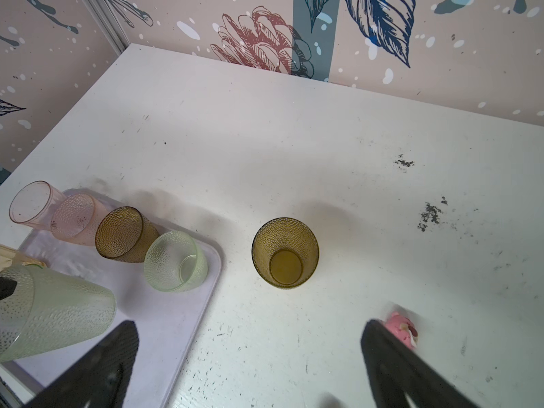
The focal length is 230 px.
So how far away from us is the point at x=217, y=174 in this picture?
0.431m
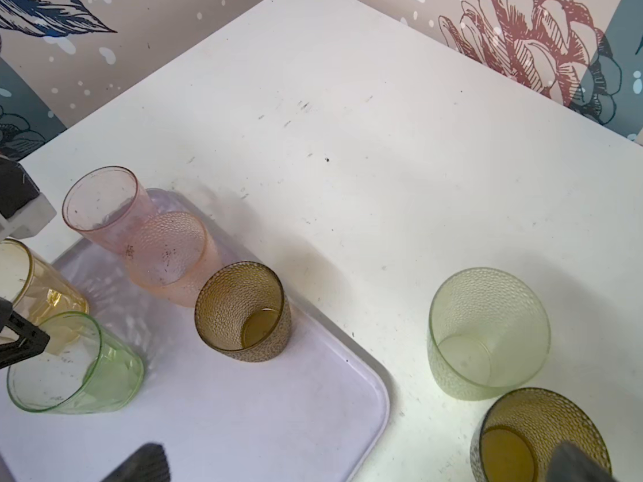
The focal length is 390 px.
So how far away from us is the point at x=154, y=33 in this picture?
0.662m
